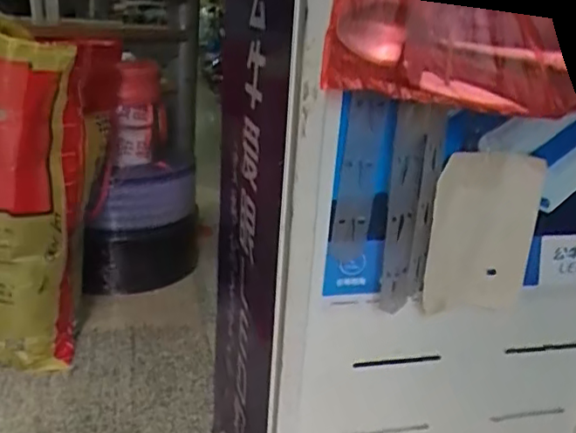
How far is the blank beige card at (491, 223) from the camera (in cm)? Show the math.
Edge pixels: (495, 151), (473, 305)
Real size: about 13.1 cm
Size in the image = sqrt((495 - 473)^2 + (305 - 151)^2) = 156 px
Focal length: about 600 px
Distance = focal length * real size / size in the image = 600 * 13.1 / 156 = 50.4 cm
